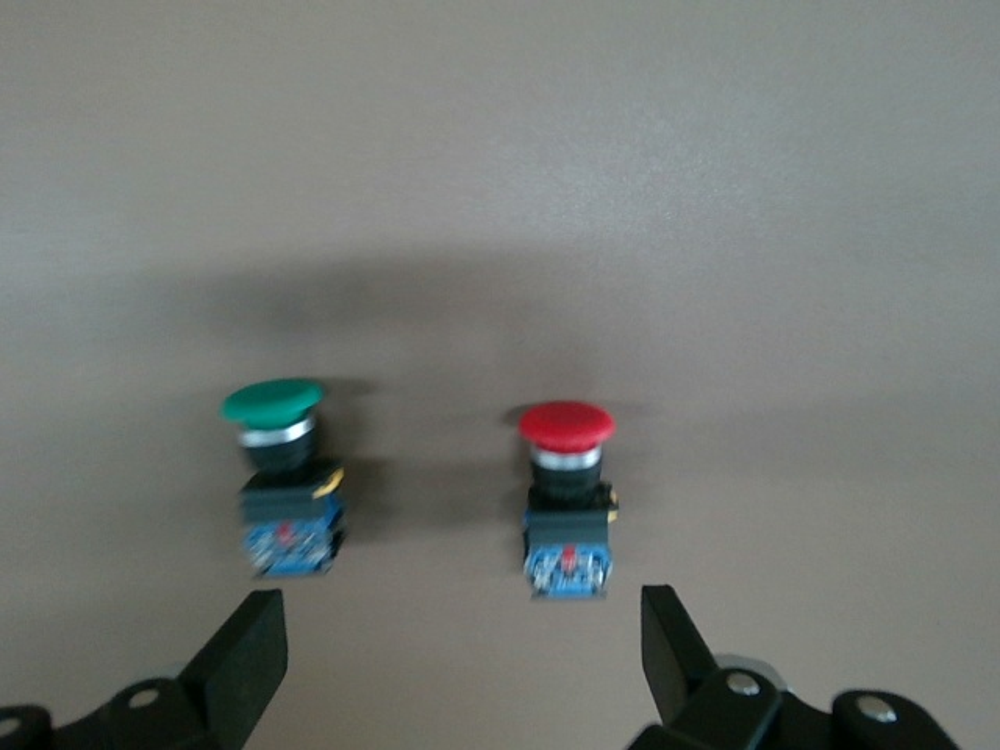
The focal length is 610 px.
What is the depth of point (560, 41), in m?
0.235
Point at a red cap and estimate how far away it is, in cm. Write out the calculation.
Location: (557, 425)
Edge pixels: (519, 427), (614, 427)
Size in pixels = 614 − 519 = 95 px
True size ≈ 3.9 cm
Distance = focal length × true size ÷ size in pixels = 610 × 3.9 ÷ 95 = 25.0 cm
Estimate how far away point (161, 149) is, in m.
0.246
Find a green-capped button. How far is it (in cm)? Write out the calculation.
Location: (272, 405)
Edge pixels: (220, 409), (318, 400)
Size in pixels = √((318 − 220)² + (409 − 400)²) = 98 px
True size ≈ 3.8 cm
Distance = focal length × true size ÷ size in pixels = 610 × 3.8 ÷ 98 = 23.7 cm
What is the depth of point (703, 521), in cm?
28.1
